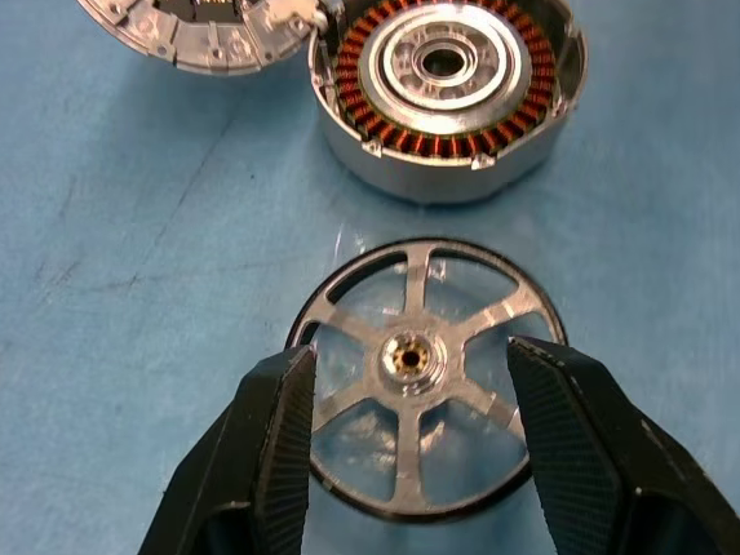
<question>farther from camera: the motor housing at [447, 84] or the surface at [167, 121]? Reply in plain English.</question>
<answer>Between the motor housing at [447, 84] and the surface at [167, 121], the object deeper in the scene is the surface at [167, 121].</answer>
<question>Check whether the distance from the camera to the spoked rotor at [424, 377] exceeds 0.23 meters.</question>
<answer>no</answer>
